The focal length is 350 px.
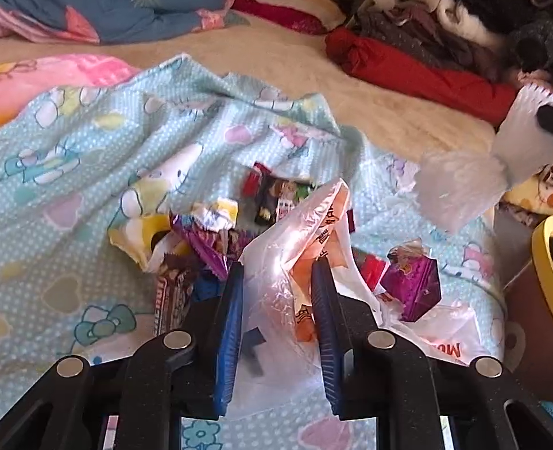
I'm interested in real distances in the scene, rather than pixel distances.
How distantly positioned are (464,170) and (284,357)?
130mm

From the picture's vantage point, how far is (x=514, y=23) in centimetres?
68.6

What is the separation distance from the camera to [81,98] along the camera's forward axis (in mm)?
344

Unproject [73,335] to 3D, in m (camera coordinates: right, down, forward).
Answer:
(-0.130, 0.075, 0.194)

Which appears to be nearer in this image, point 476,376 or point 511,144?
point 476,376

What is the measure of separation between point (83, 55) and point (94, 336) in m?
0.452

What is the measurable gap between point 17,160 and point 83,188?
7.7 centimetres

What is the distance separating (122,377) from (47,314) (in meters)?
0.173

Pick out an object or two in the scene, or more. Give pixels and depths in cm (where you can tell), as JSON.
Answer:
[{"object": "purple wrapper", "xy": [413, 284]}, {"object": "white-and-orange plastic bag", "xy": [304, 277], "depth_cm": 12.3}]

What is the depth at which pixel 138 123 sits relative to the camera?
1.171 feet

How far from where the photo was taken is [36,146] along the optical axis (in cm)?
28.7

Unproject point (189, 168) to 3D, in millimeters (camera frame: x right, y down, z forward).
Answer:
(-82, -52, 323)

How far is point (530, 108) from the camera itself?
0.183 metres

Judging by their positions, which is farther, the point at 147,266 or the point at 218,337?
the point at 147,266

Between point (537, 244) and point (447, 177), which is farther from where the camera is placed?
point (537, 244)

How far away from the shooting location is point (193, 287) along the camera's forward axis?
0.213 metres

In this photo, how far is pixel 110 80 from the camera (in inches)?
17.65

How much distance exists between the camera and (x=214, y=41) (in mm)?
789
